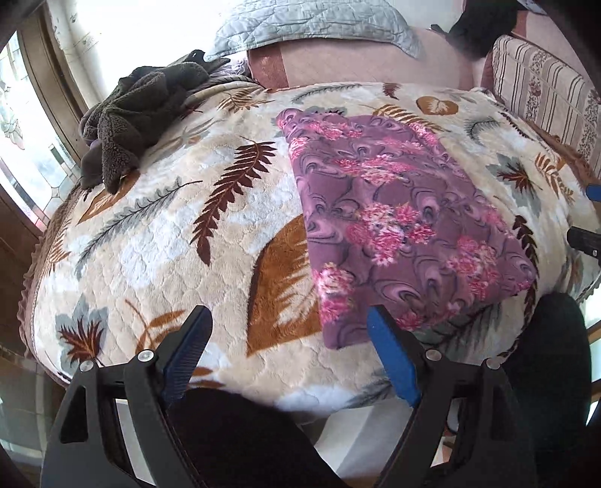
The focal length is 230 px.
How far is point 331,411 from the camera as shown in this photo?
0.163 meters

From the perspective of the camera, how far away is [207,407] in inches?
5.69

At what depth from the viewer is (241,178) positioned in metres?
0.278

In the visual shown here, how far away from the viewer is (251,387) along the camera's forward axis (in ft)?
0.533

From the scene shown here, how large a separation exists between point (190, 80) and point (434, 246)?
0.712 meters

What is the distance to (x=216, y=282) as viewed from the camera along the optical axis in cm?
19.7

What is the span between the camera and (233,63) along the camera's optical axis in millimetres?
569

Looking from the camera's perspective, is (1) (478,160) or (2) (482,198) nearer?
(2) (482,198)

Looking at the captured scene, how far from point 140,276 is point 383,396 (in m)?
0.262

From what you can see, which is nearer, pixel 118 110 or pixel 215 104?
pixel 118 110

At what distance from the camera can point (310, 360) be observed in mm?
163

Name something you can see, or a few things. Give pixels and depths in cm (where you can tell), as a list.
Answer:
- dark grey fleece garment (138, 112): 37.6 cm
- leaf-patterned blanket (180, 240): 22.7 cm
- striped cushion (544, 89)
- pink cushion (371, 60): 49.3 cm
- grey quilted pillow (315, 26)

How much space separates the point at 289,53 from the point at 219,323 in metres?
0.694

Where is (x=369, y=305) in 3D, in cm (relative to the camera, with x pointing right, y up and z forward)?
(5.1, -3.8, 14.1)

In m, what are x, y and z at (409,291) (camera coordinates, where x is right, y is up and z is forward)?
(0.083, -0.031, 0.143)

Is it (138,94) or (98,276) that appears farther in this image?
(138,94)

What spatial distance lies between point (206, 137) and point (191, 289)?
0.267m

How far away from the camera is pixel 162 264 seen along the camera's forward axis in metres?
0.212
